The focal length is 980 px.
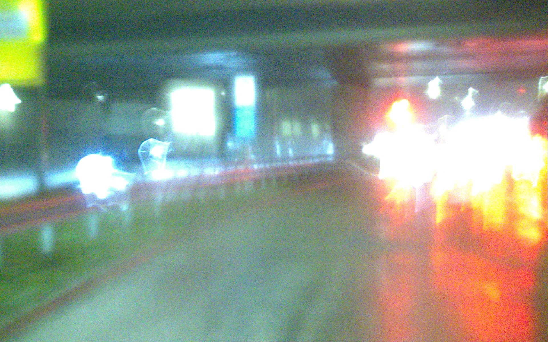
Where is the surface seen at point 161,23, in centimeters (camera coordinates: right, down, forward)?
(-416, -536, 3658)

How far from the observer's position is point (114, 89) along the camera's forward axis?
15.6 meters

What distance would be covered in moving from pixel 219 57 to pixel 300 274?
17948 millimetres

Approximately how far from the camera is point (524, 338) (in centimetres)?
850

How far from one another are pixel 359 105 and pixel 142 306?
144 ft

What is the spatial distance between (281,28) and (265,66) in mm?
5548

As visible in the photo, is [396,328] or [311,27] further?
[311,27]

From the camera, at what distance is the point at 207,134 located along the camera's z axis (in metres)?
29.5

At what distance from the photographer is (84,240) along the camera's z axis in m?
14.8

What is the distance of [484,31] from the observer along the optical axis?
31.8 m

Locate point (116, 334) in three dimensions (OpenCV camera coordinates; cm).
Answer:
(-133, 141, 832)

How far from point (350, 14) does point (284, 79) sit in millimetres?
5548

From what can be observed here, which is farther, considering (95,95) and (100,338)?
(95,95)

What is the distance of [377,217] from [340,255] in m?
7.77

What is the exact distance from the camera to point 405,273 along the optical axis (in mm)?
12799

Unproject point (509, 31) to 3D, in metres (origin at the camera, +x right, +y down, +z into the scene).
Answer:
(7.60, -4.36, 31.37)

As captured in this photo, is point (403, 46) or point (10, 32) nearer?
point (10, 32)

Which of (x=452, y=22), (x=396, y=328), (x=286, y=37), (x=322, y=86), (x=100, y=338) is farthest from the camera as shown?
(x=286, y=37)

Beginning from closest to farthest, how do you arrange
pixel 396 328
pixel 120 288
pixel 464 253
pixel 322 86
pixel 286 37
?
pixel 396 328 < pixel 120 288 < pixel 464 253 < pixel 322 86 < pixel 286 37

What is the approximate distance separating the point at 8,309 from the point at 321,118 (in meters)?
21.3

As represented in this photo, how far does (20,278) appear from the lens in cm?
1040

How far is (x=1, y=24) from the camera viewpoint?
15.4 m

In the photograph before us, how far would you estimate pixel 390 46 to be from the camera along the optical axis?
33030mm
